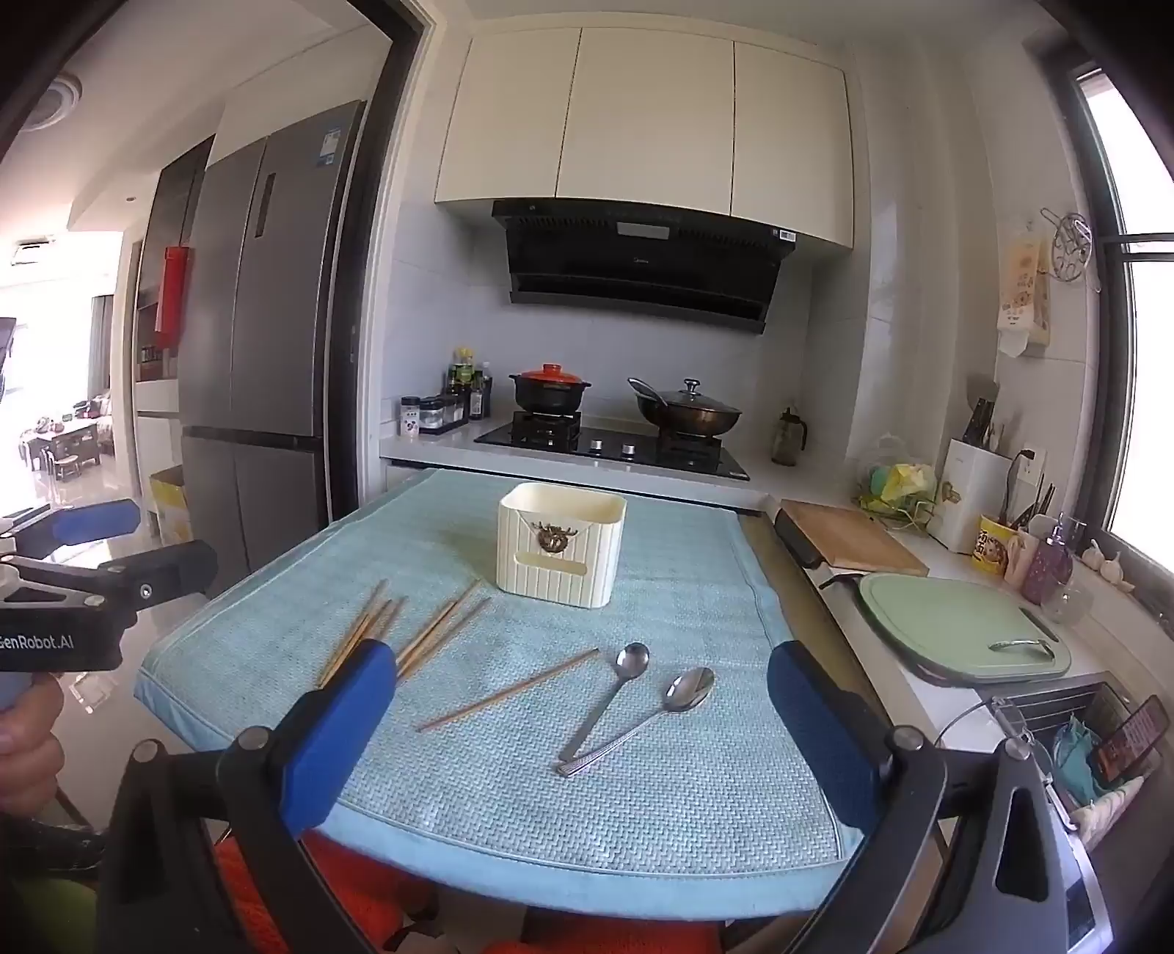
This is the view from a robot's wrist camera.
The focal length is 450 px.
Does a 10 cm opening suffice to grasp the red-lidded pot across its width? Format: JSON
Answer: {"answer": false}
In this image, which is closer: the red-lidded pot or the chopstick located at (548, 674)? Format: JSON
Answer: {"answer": "chopstick"}
